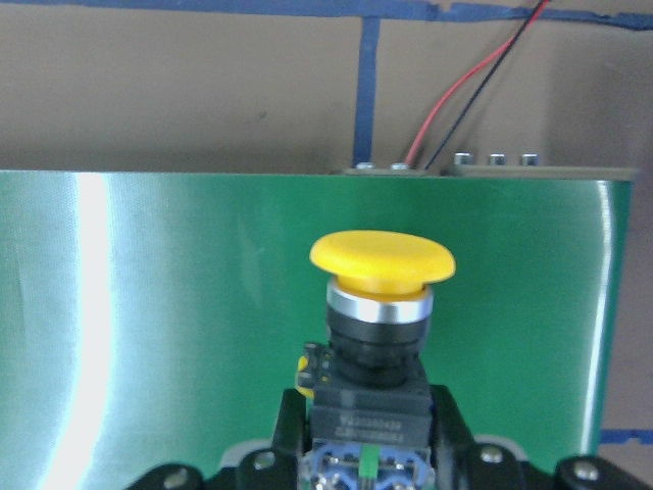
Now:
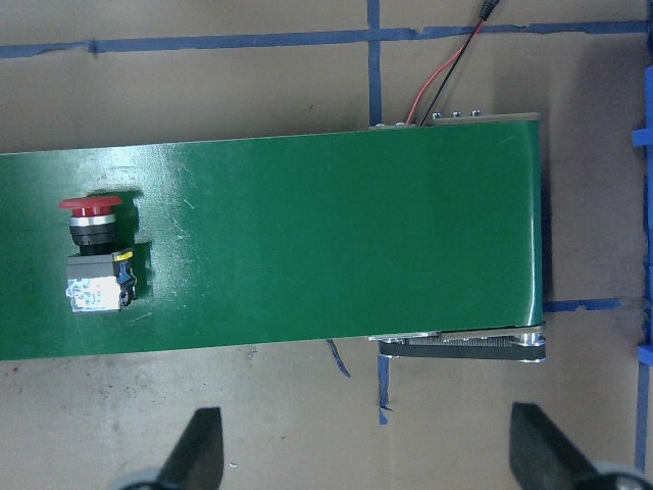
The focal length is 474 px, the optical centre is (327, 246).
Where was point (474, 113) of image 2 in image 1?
[528, 159]
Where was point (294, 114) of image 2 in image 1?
[235, 125]
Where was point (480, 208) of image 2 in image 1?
[520, 320]
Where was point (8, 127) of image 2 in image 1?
out of view
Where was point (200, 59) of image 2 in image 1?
[89, 23]
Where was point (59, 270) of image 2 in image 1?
out of view
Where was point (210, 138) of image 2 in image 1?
[101, 151]
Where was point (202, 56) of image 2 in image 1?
[92, 19]
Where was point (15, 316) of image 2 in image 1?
out of view
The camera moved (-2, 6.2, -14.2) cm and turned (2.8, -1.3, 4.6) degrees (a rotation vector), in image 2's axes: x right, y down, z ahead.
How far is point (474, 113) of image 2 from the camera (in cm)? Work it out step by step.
In image 1: (528, 159)
Lens distortion: small
Without the rotation = (528, 159) rotated by (-2.8, 1.3, -4.6) degrees = (532, 166)
Parallax in x = 532 - 474 = 58 px
Pixels from centre = 532 - 327 = 205 px
Depth = (focal length · move right - pixels from centre · move ahead) / parallax = (474 · (-2) - 205 · (-14.2)) / 58 = (-948 - (-2911)) / 58 = 1963 / 58 = 33.8 cm
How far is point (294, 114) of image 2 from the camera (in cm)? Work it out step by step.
In image 1: (235, 125)
Lens distortion: small
Without the rotation = (235, 125) rotated by (-2.8, 1.3, -4.6) degrees = (239, 157)
Parallax in x = 239 - 294 = -55 px
Pixels from centre = 239 - 327 = -88 px
Depth = (focal length · move right - pixels from centre · move ahead) / parallax = (474 · (-2) - (-88) · (-14.2)) / (-55) = (-948 - 1249.6) / (-55) = -2197.6 / (-55) = 40.0 cm
